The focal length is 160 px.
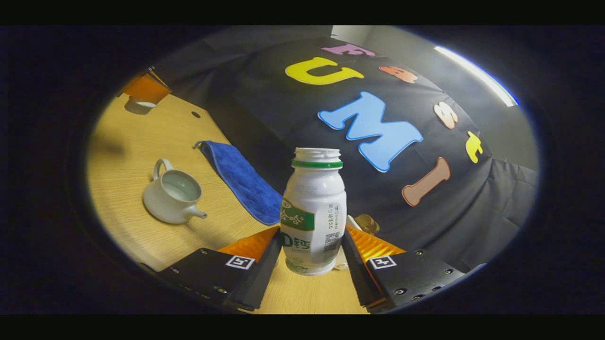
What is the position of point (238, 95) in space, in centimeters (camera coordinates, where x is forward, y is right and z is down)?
(62.2, -30.0, -51.0)

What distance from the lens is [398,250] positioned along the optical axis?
8.6 cm

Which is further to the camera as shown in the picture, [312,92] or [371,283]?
[312,92]

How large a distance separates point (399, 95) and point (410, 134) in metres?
0.232

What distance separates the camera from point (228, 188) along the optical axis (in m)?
0.372

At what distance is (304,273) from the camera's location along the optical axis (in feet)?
0.426

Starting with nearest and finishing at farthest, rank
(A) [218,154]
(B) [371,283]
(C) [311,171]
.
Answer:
(B) [371,283]
(C) [311,171]
(A) [218,154]

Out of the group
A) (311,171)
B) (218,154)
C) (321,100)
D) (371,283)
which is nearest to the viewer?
(371,283)

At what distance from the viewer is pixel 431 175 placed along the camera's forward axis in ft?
1.541

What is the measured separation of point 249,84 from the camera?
0.610 metres

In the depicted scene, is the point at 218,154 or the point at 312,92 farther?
the point at 312,92

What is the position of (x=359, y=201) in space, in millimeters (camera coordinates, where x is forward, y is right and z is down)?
(537, 224, 68)

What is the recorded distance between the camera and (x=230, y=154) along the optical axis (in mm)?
482

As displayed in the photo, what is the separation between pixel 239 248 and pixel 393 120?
26.73 inches

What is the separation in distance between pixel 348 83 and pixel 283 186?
59.1 cm

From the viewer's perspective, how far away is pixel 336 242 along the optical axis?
123mm

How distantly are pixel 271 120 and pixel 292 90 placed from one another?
18.9 centimetres

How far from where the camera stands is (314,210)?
0.107 m

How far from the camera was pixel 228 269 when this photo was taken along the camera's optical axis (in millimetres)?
65

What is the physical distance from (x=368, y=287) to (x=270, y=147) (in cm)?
62.3

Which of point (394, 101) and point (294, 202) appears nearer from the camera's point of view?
point (294, 202)

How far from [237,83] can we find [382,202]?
91.2 cm

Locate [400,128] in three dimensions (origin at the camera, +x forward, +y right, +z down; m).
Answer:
(0.490, 0.406, -0.255)
